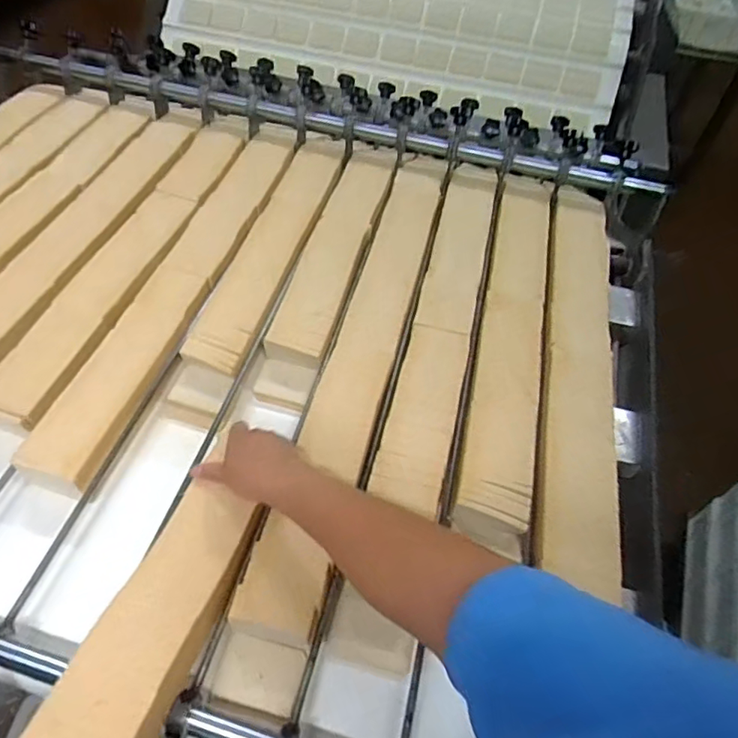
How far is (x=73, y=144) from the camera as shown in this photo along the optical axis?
925 mm

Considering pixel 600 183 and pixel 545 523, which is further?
pixel 600 183

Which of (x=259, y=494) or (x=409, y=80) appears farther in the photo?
(x=409, y=80)

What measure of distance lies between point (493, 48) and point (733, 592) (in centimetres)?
139.1

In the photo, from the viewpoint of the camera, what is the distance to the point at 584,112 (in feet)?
4.03

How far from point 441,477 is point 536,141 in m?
0.75

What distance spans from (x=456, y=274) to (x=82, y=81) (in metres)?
0.79

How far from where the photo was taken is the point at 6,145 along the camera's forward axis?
906 millimetres

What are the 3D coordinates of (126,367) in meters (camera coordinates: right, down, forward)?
(-0.295, -0.002, 0.683)

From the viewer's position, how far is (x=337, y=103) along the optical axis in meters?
1.15

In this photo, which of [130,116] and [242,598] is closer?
[242,598]

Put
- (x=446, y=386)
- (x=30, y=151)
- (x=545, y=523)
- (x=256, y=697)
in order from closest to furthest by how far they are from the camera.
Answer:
1. (x=256, y=697)
2. (x=545, y=523)
3. (x=446, y=386)
4. (x=30, y=151)

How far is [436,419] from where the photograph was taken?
64.9cm

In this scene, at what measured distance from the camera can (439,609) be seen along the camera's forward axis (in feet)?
1.25

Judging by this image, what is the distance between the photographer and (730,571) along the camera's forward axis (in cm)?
138.4

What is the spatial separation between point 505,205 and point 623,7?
78.0 centimetres

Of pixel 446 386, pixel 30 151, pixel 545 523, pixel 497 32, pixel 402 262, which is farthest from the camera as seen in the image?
pixel 497 32

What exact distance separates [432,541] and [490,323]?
39.8cm

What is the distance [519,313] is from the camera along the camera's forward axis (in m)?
0.76

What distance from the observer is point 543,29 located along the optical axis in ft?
4.15

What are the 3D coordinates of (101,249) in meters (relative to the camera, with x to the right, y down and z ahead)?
(-0.384, -0.172, 0.806)

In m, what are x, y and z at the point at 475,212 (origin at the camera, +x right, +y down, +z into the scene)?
(0.166, -0.245, 0.879)

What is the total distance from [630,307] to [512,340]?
254 millimetres
